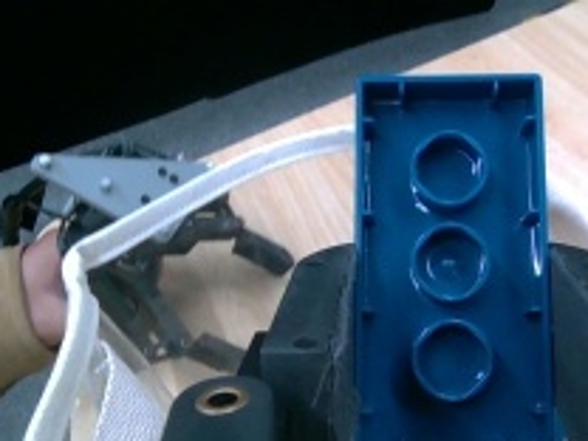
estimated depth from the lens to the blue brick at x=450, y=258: 101mm
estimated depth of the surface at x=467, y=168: 106mm
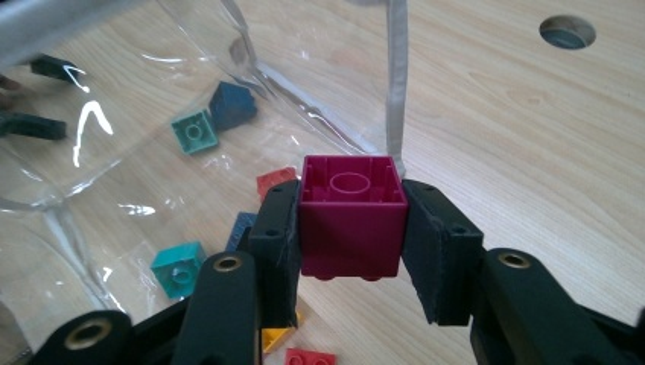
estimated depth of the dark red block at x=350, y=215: 86mm
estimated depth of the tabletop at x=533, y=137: 275mm
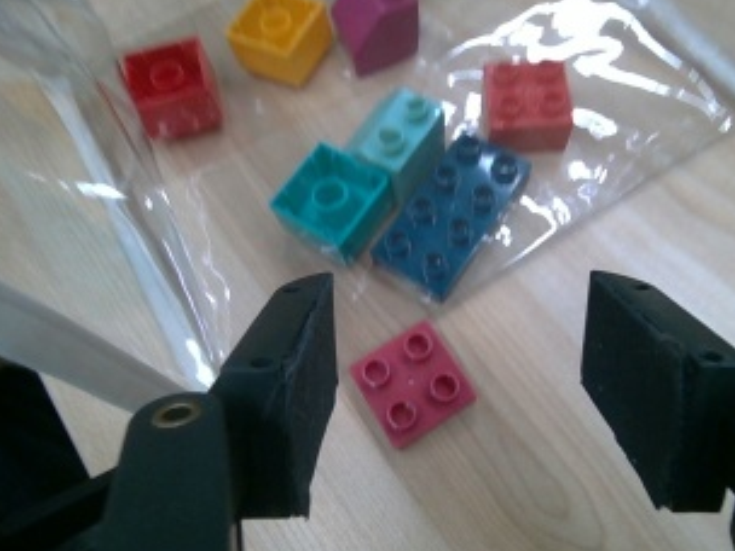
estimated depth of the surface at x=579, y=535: 155mm
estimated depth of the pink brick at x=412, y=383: 171mm
